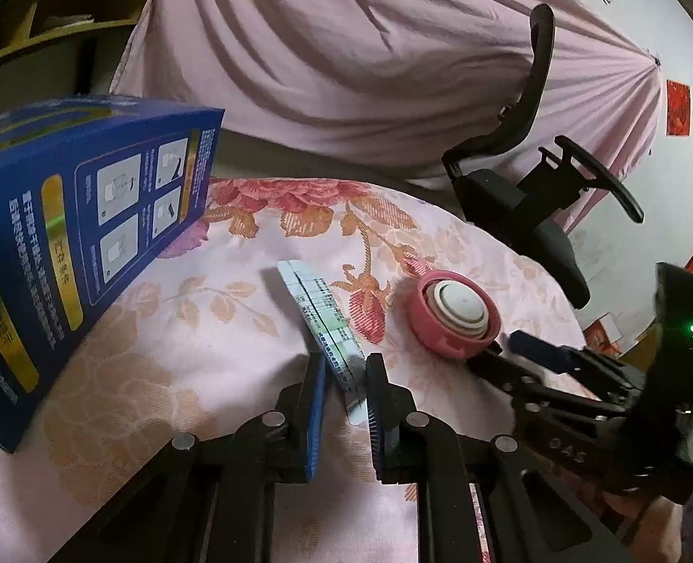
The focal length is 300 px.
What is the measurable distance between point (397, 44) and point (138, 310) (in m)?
0.909

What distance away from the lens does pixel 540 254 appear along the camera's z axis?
20.24 inches

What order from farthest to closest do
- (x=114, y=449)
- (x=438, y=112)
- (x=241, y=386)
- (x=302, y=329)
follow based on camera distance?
1. (x=438, y=112)
2. (x=302, y=329)
3. (x=241, y=386)
4. (x=114, y=449)

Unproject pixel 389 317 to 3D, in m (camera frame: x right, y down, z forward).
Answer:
(0.024, 0.020, 0.159)

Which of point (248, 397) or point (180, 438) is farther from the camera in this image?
point (248, 397)

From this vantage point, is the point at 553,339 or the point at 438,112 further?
the point at 438,112

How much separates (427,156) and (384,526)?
3.245ft

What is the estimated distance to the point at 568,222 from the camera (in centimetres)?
93.5

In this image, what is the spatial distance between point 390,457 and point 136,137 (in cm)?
13.1

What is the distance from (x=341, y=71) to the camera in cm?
69.8

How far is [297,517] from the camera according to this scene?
0.072m

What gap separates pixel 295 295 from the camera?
0.132 metres

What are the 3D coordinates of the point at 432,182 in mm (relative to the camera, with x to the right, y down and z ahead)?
(302, -347, 958)

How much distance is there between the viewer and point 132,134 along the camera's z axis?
74 mm

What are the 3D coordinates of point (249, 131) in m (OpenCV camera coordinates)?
(-0.302, -0.470, 0.801)

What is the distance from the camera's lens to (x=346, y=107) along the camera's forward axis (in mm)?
778

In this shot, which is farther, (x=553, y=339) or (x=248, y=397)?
(x=553, y=339)

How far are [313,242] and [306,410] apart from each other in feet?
0.357

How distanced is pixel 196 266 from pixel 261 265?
34 mm

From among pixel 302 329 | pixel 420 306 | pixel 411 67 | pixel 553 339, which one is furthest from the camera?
pixel 411 67

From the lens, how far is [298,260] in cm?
15.4

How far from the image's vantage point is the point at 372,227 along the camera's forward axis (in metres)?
0.196

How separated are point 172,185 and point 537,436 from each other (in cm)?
20.8
